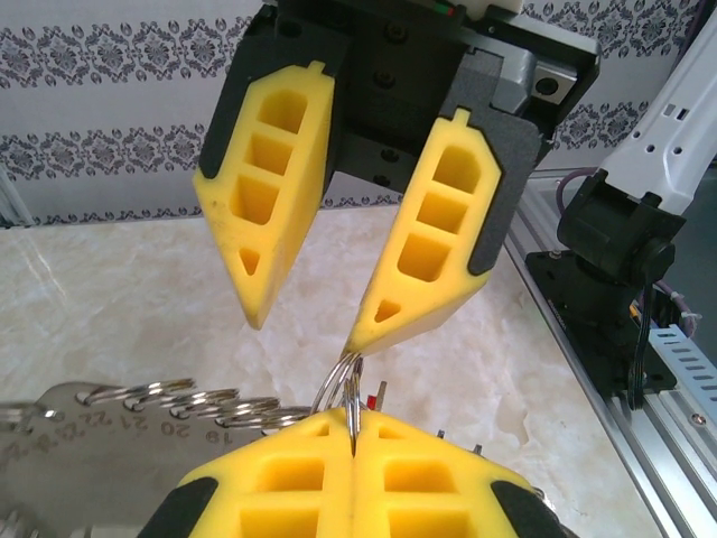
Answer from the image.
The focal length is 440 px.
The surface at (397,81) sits 12.8 centimetres from the camera.
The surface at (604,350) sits 41.7 centimetres from the camera.
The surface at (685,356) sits 41.8 centimetres from the camera.
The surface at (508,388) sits 40.0 centimetres from the camera.
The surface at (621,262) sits 36.5 centimetres from the camera.
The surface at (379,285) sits 10.3 centimetres from the camera.
